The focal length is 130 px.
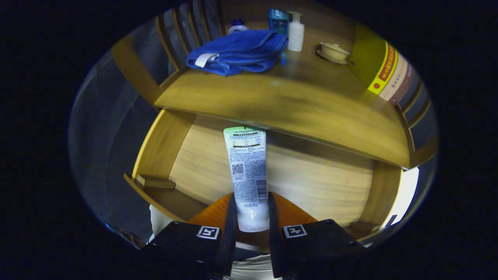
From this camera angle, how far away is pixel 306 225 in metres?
0.07

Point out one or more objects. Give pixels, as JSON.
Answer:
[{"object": "wooden countertop", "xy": [280, 101]}, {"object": "saucer", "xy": [333, 60]}, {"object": "open drawer", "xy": [311, 183]}, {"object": "white tube", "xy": [247, 167]}, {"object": "folded blue towel", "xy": [240, 52]}, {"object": "blue cap", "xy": [237, 23]}]
